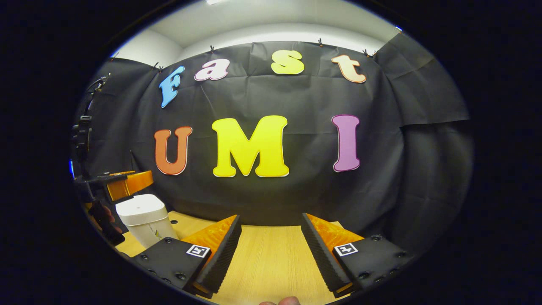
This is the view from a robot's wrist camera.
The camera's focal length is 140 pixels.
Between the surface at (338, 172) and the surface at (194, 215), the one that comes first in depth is the surface at (338, 172).
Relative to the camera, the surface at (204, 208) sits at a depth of 0.634 m.
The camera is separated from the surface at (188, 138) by 0.606 m.
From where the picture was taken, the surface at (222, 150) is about 0.592 m away.
